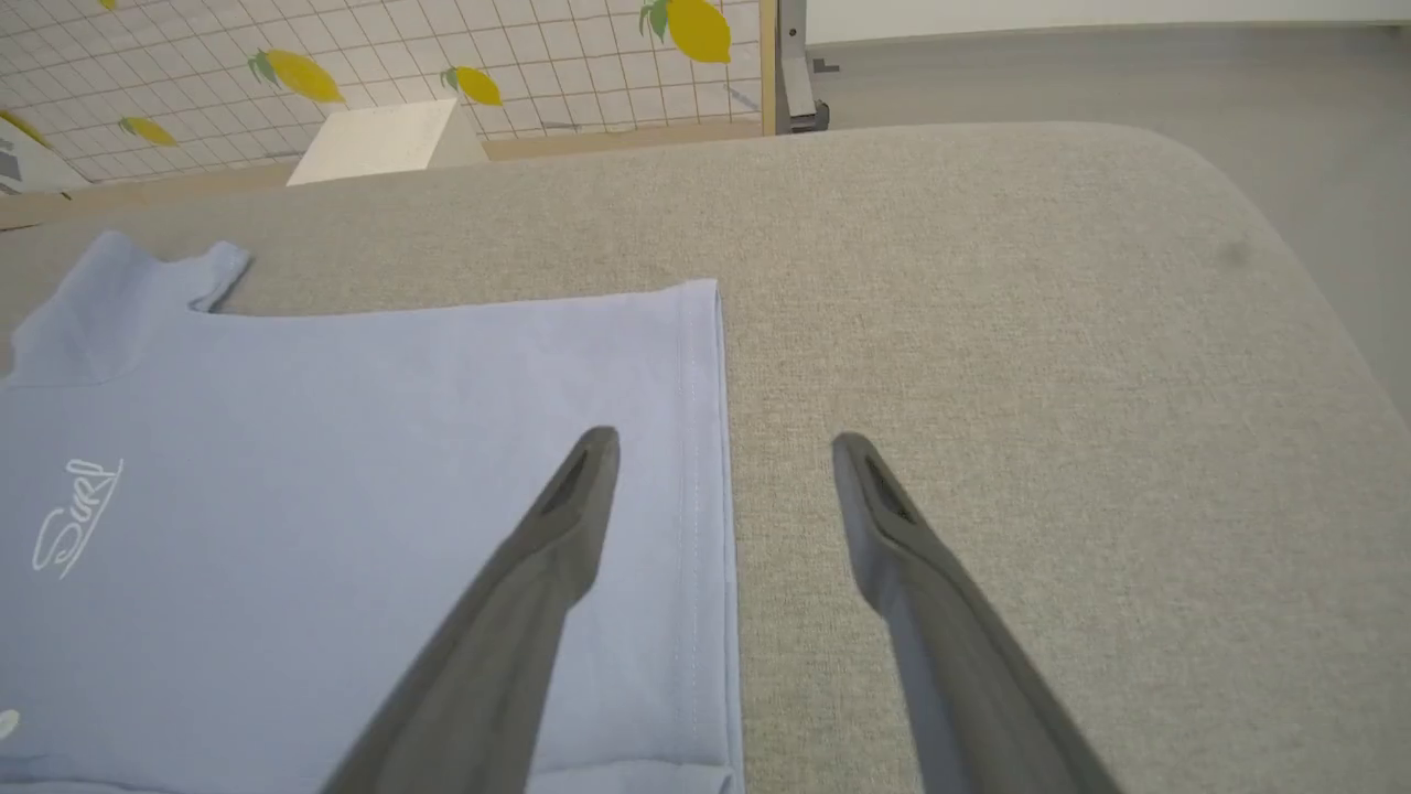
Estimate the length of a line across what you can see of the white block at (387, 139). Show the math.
Physical size ≈ 24.8 cm
Edges: (308, 148), (476, 130)
Apparent size = √((476 - 308)² + (148 - 130)²) = 169 px
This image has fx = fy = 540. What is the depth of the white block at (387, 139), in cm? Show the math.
Distance from the camera = focal length · physical size / apparent size = 540 · 24.8 / 169 = 79.2 cm
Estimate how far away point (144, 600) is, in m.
0.228
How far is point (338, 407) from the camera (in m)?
0.267
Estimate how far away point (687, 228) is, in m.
0.314
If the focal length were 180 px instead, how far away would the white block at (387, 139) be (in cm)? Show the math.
Distance from the camera = focal length · physical size / apparent size = 180 · 24.8 / 169 = 26.4 cm
